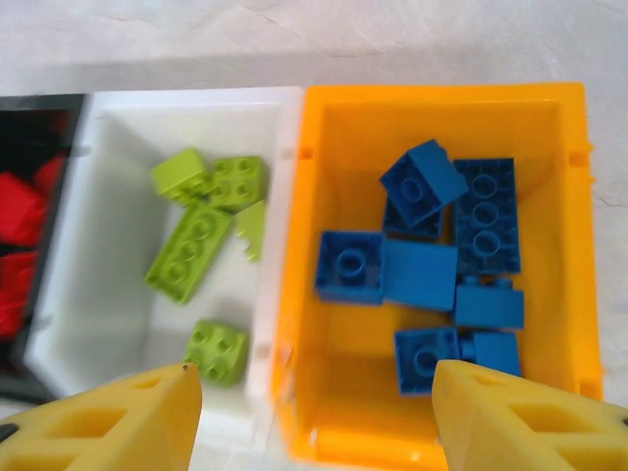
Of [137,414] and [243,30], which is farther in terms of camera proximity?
[243,30]

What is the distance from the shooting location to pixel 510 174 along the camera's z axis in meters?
0.208

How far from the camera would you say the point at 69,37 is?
13.02 inches

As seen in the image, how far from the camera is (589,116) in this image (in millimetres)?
231

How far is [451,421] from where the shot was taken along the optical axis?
82mm

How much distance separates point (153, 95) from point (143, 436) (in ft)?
0.603

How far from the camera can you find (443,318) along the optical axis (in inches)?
8.58

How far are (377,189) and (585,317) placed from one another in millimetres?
129

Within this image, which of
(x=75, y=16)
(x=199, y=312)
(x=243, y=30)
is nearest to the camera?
(x=199, y=312)

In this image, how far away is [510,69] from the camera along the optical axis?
24.7 cm

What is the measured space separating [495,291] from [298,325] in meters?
0.100

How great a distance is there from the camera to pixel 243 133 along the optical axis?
220mm

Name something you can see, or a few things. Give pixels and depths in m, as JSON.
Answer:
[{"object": "black bin", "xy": [29, 108], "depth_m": 0.217}, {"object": "white bin", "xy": [108, 294], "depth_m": 0.215}, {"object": "orange bin", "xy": [443, 93], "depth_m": 0.171}]

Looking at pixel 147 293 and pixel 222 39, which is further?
pixel 222 39

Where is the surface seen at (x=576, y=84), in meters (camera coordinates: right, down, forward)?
(0.112, -0.064, 0.161)

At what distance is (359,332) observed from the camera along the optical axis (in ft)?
0.742

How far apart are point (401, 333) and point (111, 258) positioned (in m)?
0.165

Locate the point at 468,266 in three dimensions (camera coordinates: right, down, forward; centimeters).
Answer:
(8.3, 1.5, 20.1)
